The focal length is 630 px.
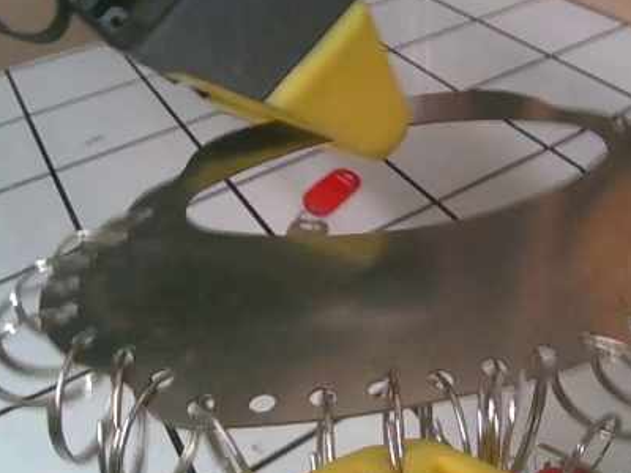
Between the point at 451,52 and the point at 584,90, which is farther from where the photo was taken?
the point at 451,52

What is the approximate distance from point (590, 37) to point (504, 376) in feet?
1.764

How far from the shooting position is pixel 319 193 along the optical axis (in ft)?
1.335

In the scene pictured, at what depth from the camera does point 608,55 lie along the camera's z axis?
0.514m

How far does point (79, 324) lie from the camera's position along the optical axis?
12.6cm

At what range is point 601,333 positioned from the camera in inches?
4.09

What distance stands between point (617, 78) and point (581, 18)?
0.391 ft

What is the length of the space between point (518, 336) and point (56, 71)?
23.59 inches

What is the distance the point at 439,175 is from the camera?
0.419 m

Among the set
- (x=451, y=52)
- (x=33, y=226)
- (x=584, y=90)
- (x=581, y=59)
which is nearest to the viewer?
(x=33, y=226)

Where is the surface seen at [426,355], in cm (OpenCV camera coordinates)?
(1.9, 2.0, 10.5)

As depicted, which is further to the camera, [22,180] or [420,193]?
[22,180]

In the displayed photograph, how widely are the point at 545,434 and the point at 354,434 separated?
86mm

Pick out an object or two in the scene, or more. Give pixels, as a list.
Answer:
- keyring (546, 290)

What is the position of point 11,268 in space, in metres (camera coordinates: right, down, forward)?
(-0.185, 0.020, 0.404)

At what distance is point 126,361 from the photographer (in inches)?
4.52

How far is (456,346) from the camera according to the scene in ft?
0.350

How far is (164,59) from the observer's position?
0.155m
